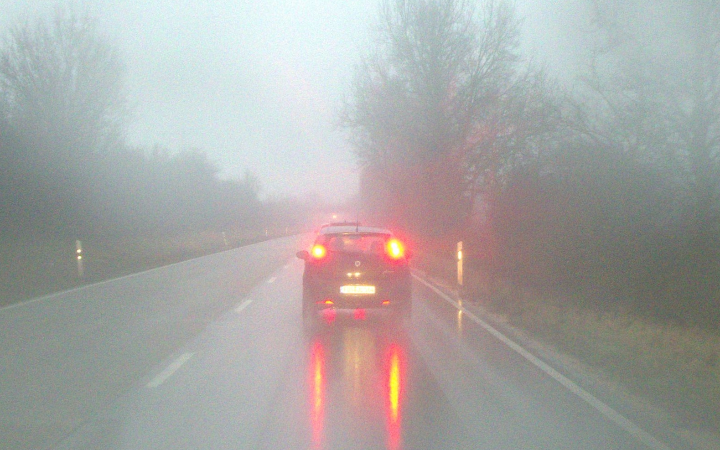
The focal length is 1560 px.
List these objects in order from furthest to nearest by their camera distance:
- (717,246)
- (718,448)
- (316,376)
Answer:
(717,246), (316,376), (718,448)

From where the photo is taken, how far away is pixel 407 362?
22651 millimetres

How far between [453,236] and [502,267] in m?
1.41

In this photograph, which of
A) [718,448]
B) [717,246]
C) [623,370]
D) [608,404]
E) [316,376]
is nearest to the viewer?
[718,448]

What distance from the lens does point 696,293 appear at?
2734 cm

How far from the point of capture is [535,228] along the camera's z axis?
156 feet

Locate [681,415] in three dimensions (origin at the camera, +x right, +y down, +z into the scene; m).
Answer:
(2.63, 1.55, 12.74)

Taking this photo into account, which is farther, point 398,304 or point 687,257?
point 687,257

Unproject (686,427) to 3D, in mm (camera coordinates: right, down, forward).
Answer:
(2461, 1513, 11763)

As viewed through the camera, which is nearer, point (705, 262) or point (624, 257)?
point (705, 262)

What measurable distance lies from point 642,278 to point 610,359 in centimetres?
1364

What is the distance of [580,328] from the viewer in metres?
21.4

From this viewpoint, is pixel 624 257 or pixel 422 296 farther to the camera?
pixel 624 257

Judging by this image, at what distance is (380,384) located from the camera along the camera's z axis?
2263 centimetres

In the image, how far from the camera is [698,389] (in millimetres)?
14415

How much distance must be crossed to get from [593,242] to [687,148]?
4990 millimetres

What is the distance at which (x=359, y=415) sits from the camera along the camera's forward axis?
896 inches

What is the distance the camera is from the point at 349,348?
22.7 meters

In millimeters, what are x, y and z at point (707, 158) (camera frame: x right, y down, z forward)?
(6468, -1233, 29177)

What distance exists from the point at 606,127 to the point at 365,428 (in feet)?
81.4

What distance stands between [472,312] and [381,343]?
15863 mm

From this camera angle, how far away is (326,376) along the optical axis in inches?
889

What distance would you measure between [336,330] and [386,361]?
0.86 meters
